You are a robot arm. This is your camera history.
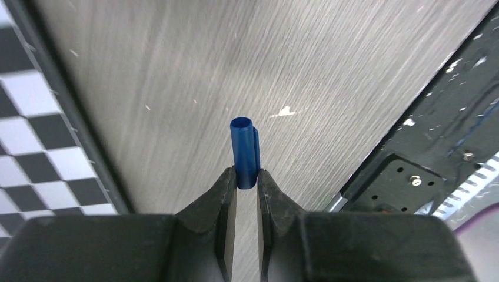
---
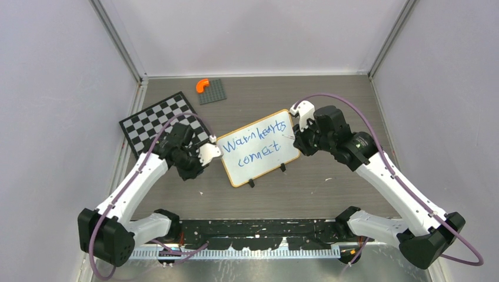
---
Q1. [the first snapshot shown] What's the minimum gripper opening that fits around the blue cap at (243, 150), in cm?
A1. Approximately 1.4 centimeters.

